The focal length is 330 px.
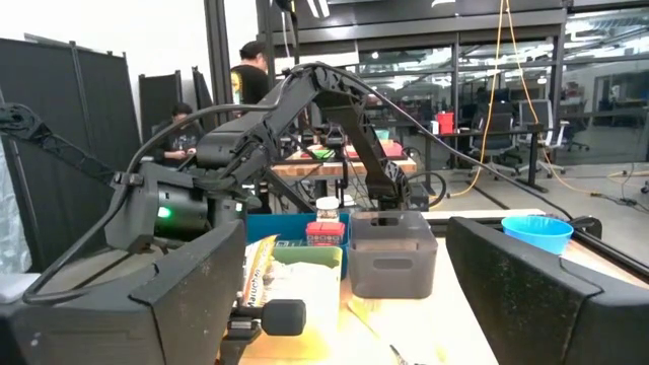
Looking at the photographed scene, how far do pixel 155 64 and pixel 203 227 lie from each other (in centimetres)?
419.3

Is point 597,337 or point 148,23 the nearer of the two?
point 597,337

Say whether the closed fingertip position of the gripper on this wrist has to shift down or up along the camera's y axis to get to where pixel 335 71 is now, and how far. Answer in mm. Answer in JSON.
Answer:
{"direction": "up", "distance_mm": 180}

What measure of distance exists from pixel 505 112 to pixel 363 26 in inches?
84.42

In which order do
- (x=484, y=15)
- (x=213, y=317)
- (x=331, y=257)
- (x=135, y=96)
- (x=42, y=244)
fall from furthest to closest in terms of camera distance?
(x=484, y=15) → (x=135, y=96) → (x=42, y=244) → (x=331, y=257) → (x=213, y=317)

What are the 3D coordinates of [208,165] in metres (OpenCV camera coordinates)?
(-0.121, -0.016, 0.351)

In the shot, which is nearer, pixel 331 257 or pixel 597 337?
pixel 597 337

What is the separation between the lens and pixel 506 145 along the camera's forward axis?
4419 mm

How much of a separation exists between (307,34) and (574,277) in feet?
15.586

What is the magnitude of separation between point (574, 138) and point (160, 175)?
547.0 cm

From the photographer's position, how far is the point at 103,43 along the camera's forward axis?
3.442 meters

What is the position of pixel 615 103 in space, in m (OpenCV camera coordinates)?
(3.795, -1.001, 4.238)

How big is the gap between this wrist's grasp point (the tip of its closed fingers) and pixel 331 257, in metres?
0.448

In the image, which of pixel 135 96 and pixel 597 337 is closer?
pixel 597 337

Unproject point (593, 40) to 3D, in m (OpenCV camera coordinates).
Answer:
(3.449, -1.792, 4.154)

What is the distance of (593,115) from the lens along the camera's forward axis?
4.308 metres

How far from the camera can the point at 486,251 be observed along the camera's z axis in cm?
9.3

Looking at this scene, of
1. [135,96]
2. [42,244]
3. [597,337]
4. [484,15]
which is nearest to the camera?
[597,337]

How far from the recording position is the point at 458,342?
0.401 m

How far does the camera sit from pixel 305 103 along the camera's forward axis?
449 mm

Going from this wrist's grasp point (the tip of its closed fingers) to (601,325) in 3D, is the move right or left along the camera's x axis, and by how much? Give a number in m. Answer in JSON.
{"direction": "right", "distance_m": 0.040}

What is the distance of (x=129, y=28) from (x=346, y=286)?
4191 mm

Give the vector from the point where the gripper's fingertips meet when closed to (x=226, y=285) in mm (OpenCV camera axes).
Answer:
(-36, 10, -20)

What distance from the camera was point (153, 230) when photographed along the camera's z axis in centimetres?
27.1

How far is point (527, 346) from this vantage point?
0.252ft

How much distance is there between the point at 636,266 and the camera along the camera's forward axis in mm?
530

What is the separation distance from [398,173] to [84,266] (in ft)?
10.276
